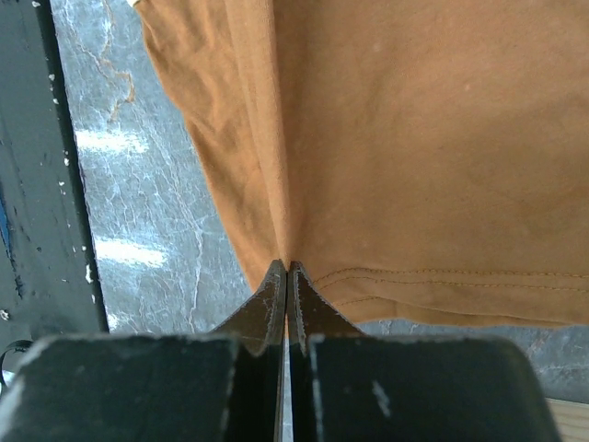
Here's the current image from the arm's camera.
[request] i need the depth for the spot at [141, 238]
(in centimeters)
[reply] About 20.5 cm from the camera.
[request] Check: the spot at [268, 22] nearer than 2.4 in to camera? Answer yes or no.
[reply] No.
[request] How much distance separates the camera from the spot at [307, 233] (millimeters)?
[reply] 160 mm.
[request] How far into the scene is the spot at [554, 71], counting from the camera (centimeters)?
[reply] It's roughly 11.9 cm from the lens.
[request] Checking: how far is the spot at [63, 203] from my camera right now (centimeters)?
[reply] Roughly 21.1 cm from the viewpoint.
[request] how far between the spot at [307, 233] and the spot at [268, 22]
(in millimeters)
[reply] About 85 mm.
